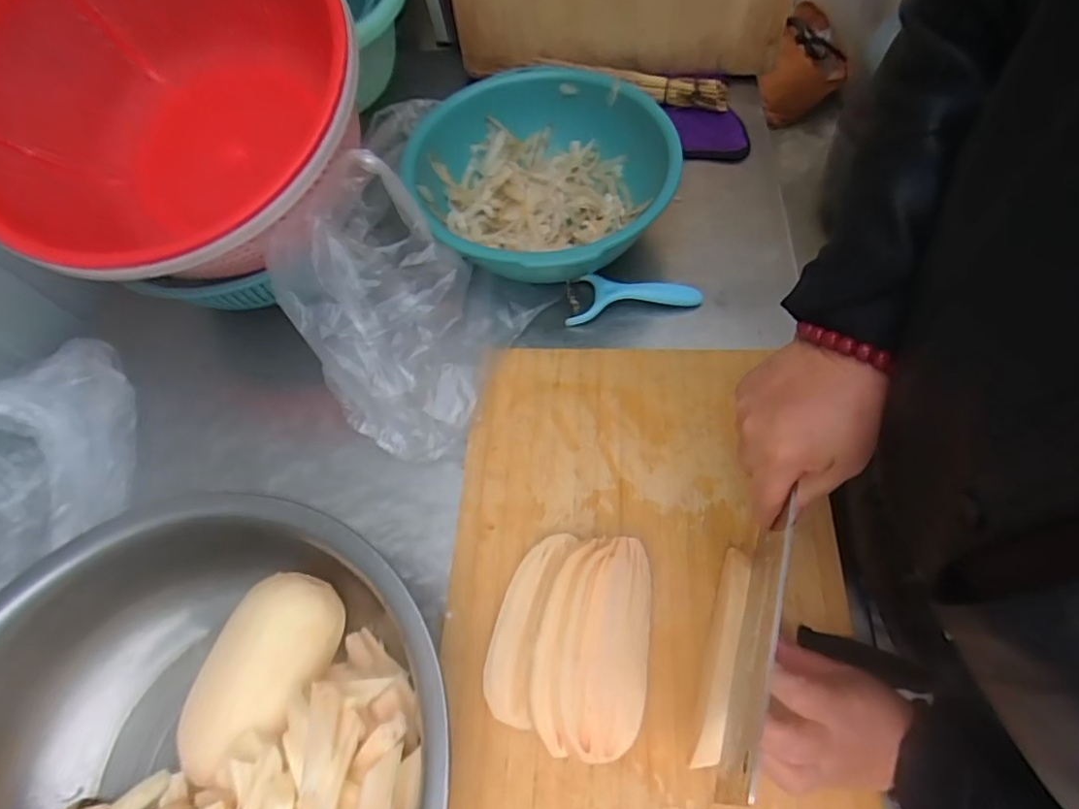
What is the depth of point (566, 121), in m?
0.573
